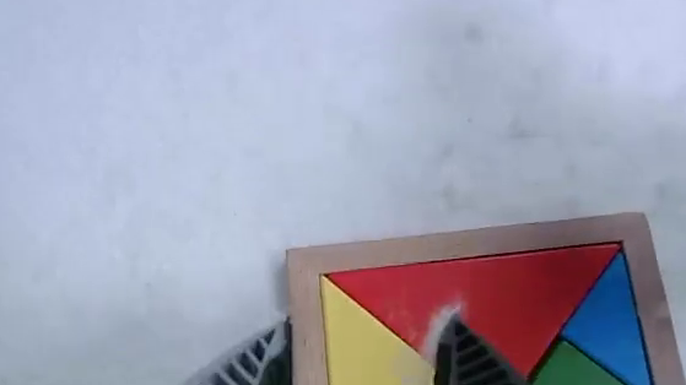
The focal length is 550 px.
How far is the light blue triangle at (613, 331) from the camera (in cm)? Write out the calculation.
Actual size ≈ 2.2 cm
Endpoints: (571, 341), (640, 326)
Size in the image = √((640 − 571)² + (341 − 326)²) = 71 px
Depth = focal length × actual size ÷ size in the image = 550 × 2.2 ÷ 71 = 17.0 cm
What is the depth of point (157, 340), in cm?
18.1
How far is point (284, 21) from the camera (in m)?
0.206
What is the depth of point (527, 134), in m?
0.194
